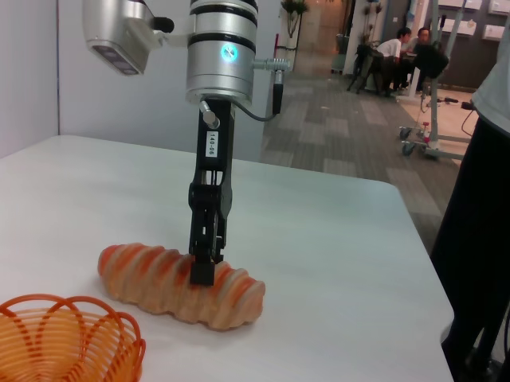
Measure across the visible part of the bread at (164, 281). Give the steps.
Real size ≈ 14.0 cm
Edges: (98, 265), (262, 306)
Size in pixels = √((262 - 98)² + (306 - 265)²) = 169 px
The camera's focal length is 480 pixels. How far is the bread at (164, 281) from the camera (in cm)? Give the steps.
Depth = focal length · real size / size in pixels = 480 · 14.0 / 169 = 39.8 cm
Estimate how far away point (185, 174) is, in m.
0.715
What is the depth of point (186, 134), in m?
0.865
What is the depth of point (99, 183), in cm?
64.7
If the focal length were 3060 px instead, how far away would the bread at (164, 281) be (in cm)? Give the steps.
Depth = focal length · real size / size in pixels = 3060 · 14.0 / 169 = 253.5 cm
